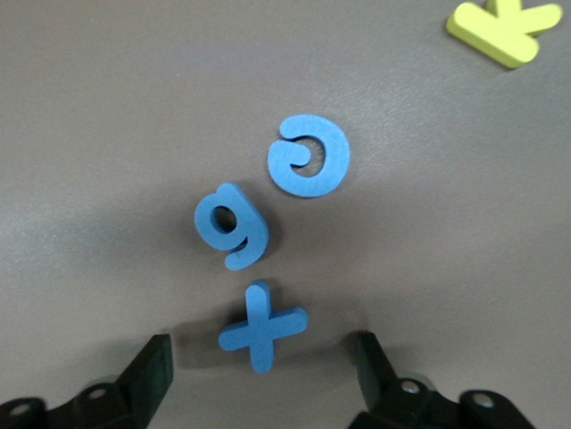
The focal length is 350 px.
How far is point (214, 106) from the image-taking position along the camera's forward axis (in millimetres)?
138

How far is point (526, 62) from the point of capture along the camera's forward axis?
12.5 cm

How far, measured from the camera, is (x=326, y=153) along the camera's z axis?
13.2cm

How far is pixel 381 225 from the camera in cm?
14.0

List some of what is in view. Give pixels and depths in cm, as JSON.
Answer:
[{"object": "blue cross-shaped letter", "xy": [260, 326], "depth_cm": 14.2}]

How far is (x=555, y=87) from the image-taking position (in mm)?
131

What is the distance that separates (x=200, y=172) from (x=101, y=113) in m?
0.047

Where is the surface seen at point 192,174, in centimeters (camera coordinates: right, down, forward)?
(-3.9, -1.7, 14.2)

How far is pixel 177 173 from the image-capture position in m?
0.142

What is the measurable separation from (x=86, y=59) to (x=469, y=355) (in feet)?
0.656

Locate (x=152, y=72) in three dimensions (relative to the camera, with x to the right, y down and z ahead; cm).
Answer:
(-5.4, -5.7, 13.8)

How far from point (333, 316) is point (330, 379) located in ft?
0.094

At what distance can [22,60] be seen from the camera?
0.139 meters

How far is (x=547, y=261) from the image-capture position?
13.9 cm

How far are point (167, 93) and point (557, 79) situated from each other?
0.152 metres

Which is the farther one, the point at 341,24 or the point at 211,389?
the point at 211,389

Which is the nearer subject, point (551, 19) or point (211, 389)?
point (551, 19)
